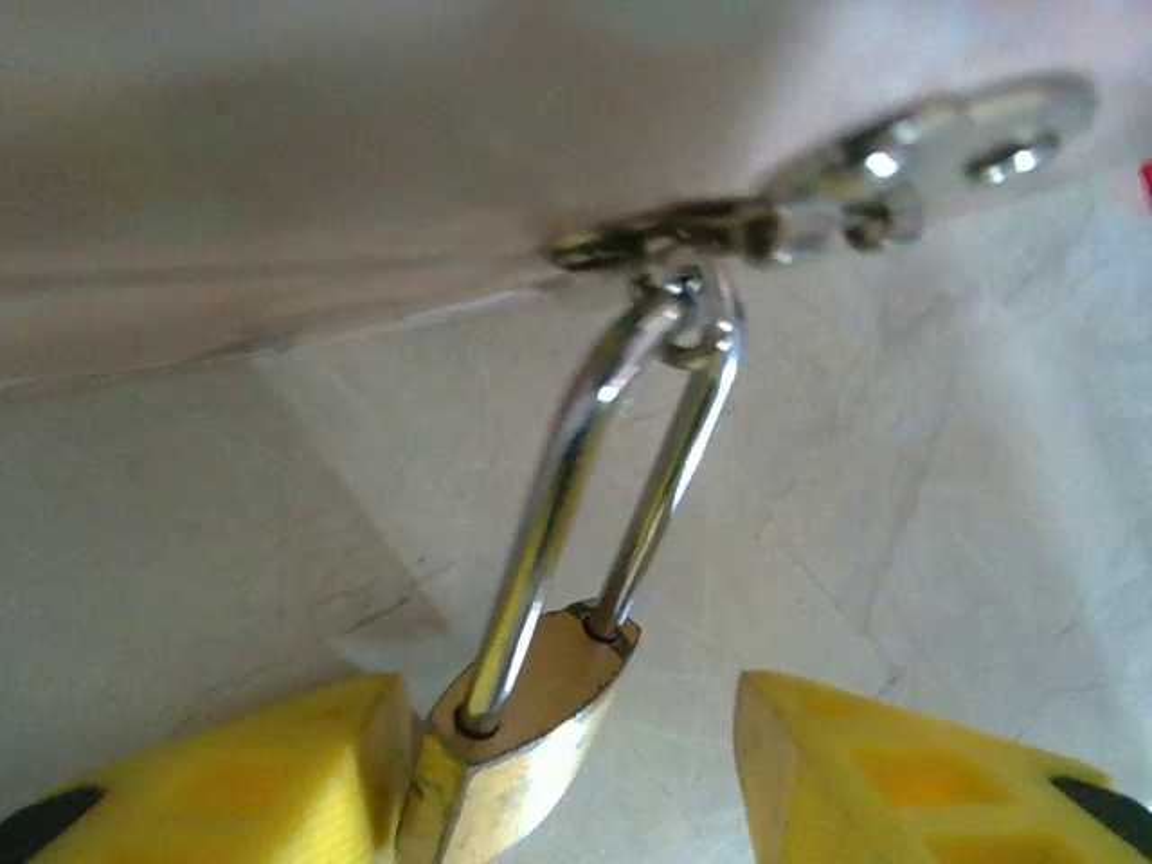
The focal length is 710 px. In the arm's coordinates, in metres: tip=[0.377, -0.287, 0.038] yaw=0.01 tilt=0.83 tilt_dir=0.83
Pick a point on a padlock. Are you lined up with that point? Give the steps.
Padlock: pixel (522, 719)
Going straight down, the gripper lands at: (571, 701)
Error right in the picture ≈ -0.013 m
Error up in the picture ≈ 0.002 m
Picture right, in the arm's axes = (cos(yaw), sin(yaw)) = (cos(0.01), sin(0.01)) = (1.000, 0.010)
Picture up, in the arm's axes = (-sin(yaw), cos(yaw)) = (-0.010, 1.000)
Move = error right × picture right + error up × picture up = -0.013 × (1.000, 0.010) + 0.002 × (-0.010, 1.000) = (-0.013, 0.002) m
Target = tip + move = (0.377, -0.287) + (-0.013, 0.002) = (0.364, -0.285) m
Length of the move = √((-0.013)² + 0.002²) = 0.013 m
Lined up (within 0.02 m)? 0.013 < 0.02, so yes
